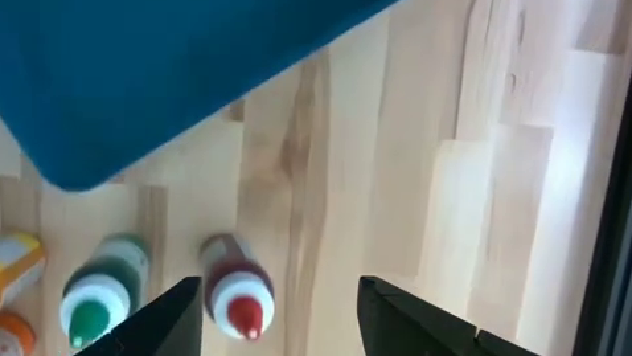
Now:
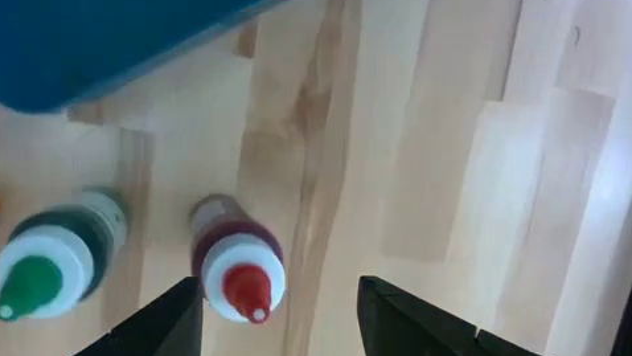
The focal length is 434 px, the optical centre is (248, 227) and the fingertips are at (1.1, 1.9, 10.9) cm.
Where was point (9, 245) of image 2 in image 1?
[68, 293]
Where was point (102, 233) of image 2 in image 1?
[132, 275]
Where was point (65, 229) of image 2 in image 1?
[107, 276]
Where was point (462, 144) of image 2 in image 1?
[424, 177]
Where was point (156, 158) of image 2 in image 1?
[169, 206]
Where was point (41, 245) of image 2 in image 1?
[92, 292]
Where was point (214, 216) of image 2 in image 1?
[218, 256]
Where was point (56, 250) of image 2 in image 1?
[103, 294]
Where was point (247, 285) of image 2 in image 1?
[244, 312]
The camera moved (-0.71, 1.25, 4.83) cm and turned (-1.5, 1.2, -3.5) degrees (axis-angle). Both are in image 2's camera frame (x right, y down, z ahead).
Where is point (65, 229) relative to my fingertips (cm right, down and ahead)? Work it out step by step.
Match in image 1: (107, 276)
Lens distortion: small
Corrected for the turn = (107, 276) rotated by (1.5, -1.2, 3.5) degrees = (95, 256)
Shift in x = 95 - 65 = 30 px
Pixels from centre = 95 - 248 = -153 px
Depth = (focal length · move right - pixels from centre · move ahead) / shift = (434 · (-0.71) - (-153) · 4.83) / 30 = (-308.14 - (-738.99)) / 30 = 430.85 / 30 = 14.4 cm
Right of the camera = (x - centre x) · depth / focal length = (65 - 248) · 14.4 / 434 = -6.1 cm
Down from the camera = (y - centre y) · depth / focal length = (229 - 227) · 14.4 / 434 = 0.1 cm
Offset = (right, down, depth) - fingertips = (-6.1, 0.1, 14.4) - (1.1, 1.9, 10.9) = (-7.2, -1.8, 3.5) cm
Is that point where the fingertips would close? no
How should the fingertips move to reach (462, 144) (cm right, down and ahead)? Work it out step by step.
Match in image 1: (424, 177)
Lens distortion: small
Corrected for the turn = (424, 177) rotated by (1.5, -1.2, 3.5) degrees = (417, 176)
Shift in x = 417 - 462 = -45 px
Pixels from centre = 417 - 248 = 169 px
Depth = (focal length · move right - pixels from centre · move ahead) / shift = (434 · (-0.71) - 169 · 4.83) / (-45) = (-308.14 - 816.27) / (-45) = -1124.41 / (-45) = 25.0 cm
Right of the camera = (x - centre x) · depth / focal length = (462 - 248) · 25.0 / 434 = 12.3 cm
Down from the camera = (y - centre y) · depth / focal length = (144 - 227) · 25.0 / 434 = -4.8 cm
Offset = (right, down, depth) - fingertips = (12.3, -4.8, 25.0) - (1.1, 1.9, 10.9) = (11.2, -6.7, 14.1) cm
Is that point where the fingertips would close? no
